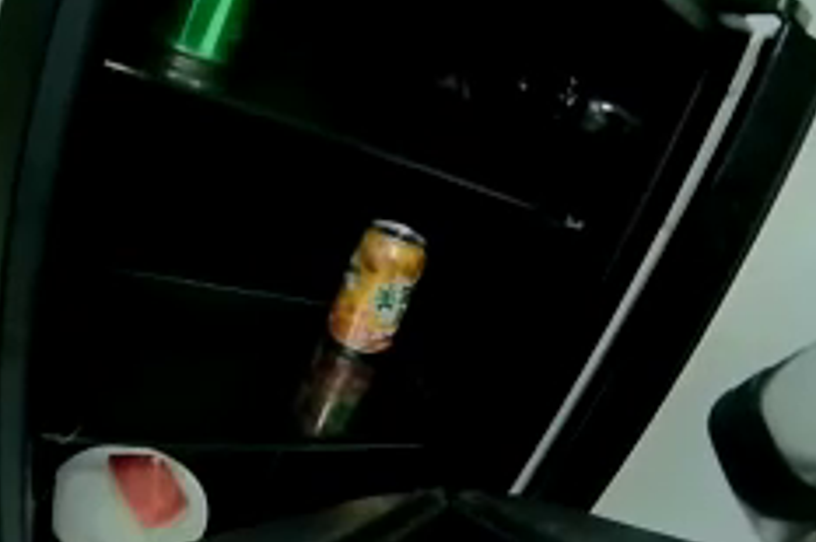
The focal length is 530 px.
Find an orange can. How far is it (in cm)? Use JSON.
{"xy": [390, 264], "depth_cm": 44.0}
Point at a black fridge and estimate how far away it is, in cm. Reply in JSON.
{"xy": [481, 57], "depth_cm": 39.2}
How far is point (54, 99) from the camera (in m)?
0.15
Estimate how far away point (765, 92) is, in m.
0.29
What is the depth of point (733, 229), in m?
0.31
